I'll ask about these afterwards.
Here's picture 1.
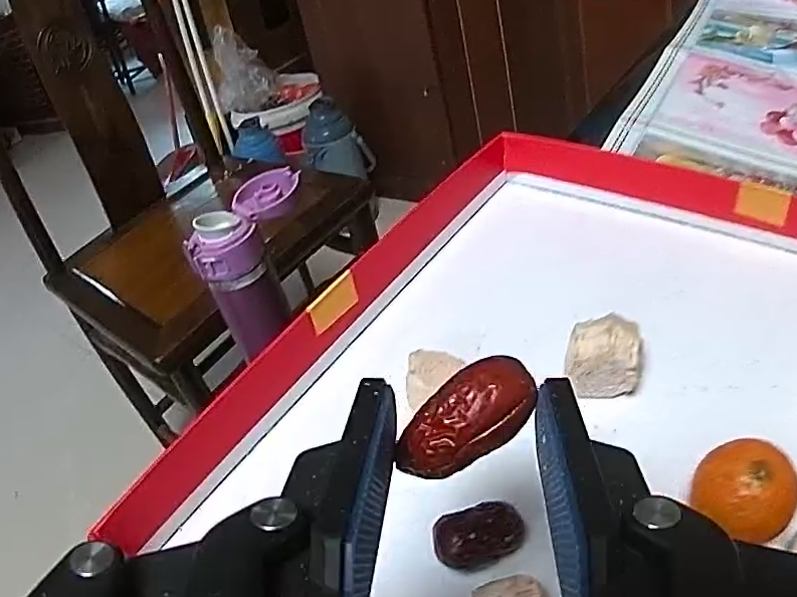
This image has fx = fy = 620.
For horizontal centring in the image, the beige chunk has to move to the left.
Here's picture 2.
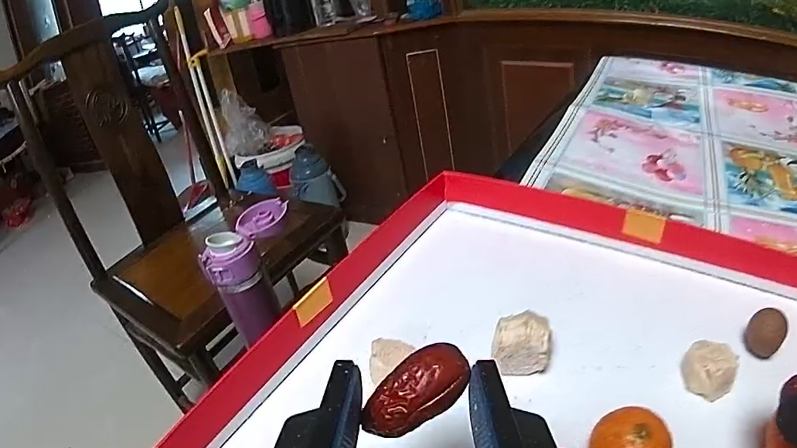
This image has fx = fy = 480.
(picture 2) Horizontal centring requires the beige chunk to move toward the left.
